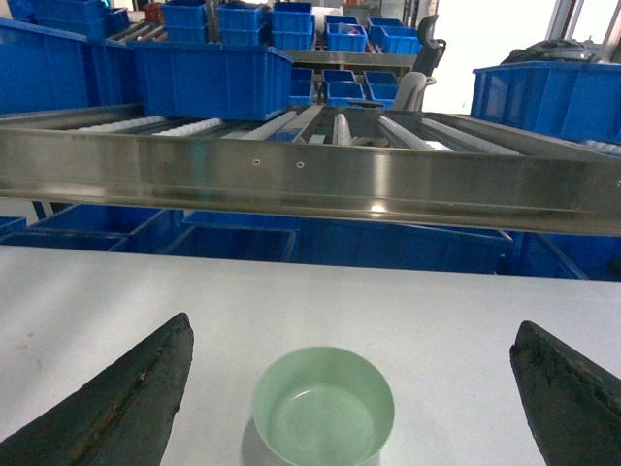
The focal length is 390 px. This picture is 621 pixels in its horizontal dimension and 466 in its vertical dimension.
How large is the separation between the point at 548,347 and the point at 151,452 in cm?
8.9

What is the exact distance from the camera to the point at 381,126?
1.182m

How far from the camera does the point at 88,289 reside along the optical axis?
0.525 m

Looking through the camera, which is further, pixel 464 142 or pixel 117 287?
pixel 464 142

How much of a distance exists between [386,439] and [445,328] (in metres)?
0.207

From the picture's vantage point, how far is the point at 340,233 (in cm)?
86.0

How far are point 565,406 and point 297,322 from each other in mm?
408

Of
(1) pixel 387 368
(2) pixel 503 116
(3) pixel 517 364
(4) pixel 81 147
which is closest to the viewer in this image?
(3) pixel 517 364

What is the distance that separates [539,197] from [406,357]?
0.970 feet

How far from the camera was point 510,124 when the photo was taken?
1.021 meters

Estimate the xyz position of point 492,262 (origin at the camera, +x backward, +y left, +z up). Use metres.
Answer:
(-0.891, -0.402, -0.049)

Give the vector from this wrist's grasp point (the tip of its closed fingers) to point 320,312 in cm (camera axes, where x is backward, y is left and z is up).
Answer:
(-39.5, 0.5, -6.7)

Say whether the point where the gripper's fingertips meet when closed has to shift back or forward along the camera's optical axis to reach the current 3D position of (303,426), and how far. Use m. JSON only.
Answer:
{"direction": "forward", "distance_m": 0.255}

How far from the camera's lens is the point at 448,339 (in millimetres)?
460

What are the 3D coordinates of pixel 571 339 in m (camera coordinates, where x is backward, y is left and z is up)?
(-0.479, -0.315, -0.121)

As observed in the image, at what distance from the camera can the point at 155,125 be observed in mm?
944

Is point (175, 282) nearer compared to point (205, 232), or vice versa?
point (175, 282)

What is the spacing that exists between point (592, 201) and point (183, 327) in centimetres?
60.1

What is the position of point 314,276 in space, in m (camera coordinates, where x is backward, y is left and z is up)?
(-0.566, 0.004, -0.051)

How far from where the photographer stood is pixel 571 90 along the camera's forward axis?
0.918 meters

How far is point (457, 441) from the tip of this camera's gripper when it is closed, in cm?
31.4

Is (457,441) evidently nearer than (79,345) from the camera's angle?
Yes

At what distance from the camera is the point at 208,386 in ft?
1.274

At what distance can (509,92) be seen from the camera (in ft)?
3.383

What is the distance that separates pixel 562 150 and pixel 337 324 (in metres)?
0.527

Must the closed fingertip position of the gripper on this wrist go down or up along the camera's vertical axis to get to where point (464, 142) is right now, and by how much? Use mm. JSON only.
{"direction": "up", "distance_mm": 248}

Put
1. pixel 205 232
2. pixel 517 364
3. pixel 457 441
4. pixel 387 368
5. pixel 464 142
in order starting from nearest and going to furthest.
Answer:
pixel 517 364 < pixel 457 441 < pixel 387 368 < pixel 464 142 < pixel 205 232
